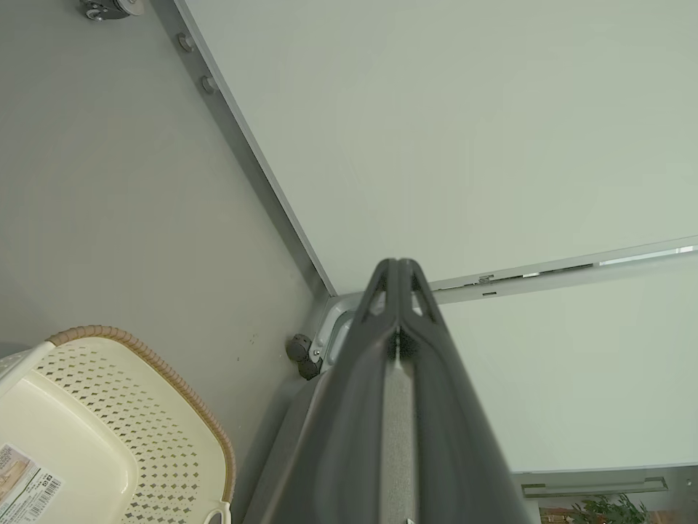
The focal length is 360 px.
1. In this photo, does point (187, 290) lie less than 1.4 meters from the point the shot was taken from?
Yes
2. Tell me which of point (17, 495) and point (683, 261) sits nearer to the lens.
Point (17, 495)
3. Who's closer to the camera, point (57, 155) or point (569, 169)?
Point (57, 155)
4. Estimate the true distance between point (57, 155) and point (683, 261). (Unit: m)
Approx. 1.173 meters
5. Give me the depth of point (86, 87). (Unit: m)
Approx. 0.544 meters
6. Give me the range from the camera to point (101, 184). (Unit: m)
Approx. 0.545 meters
